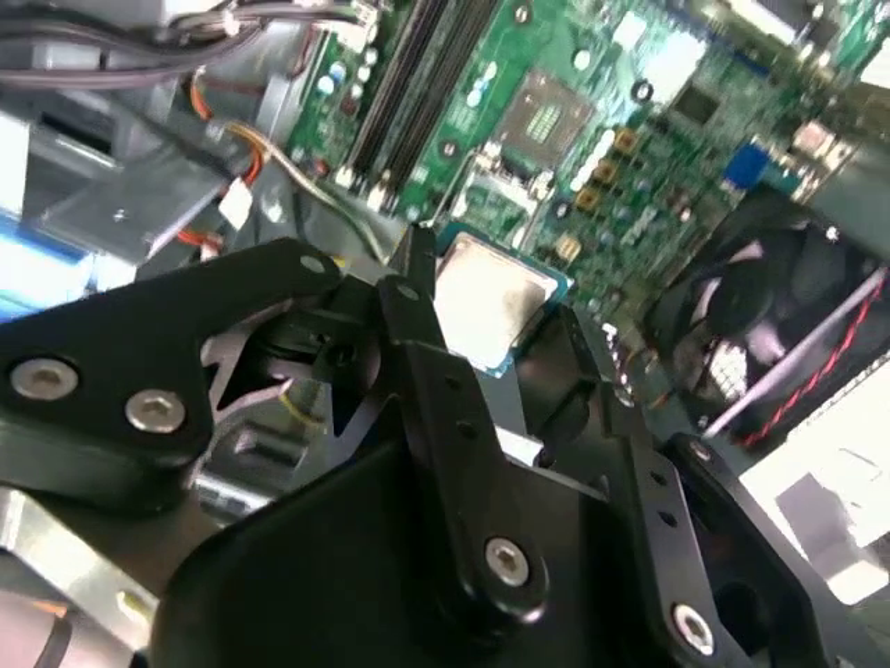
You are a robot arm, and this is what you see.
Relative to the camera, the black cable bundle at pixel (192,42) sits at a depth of 232 mm.
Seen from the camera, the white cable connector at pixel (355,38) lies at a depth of 253 mm.
